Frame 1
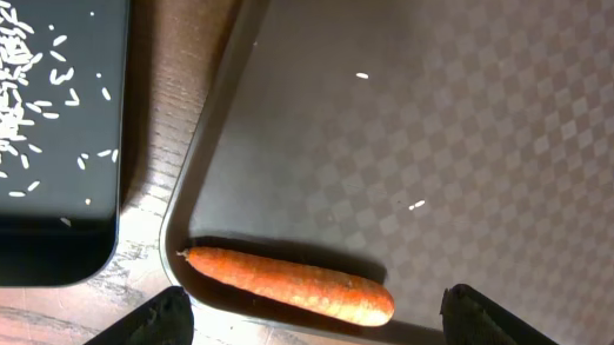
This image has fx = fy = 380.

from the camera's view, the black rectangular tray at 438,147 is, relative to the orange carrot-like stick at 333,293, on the right.
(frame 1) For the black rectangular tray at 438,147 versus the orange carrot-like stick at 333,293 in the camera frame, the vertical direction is up.
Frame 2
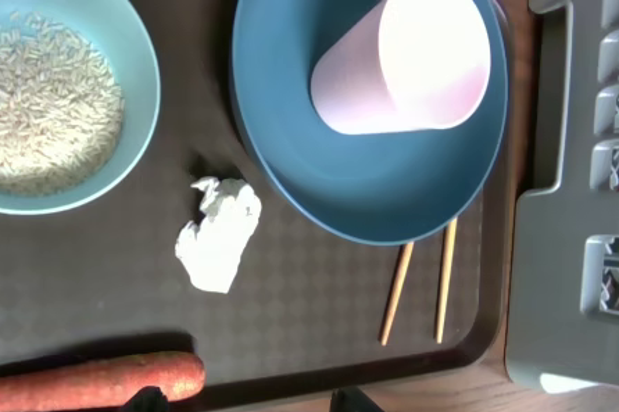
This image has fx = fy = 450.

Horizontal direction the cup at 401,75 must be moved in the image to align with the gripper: left.
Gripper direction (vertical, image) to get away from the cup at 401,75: down.
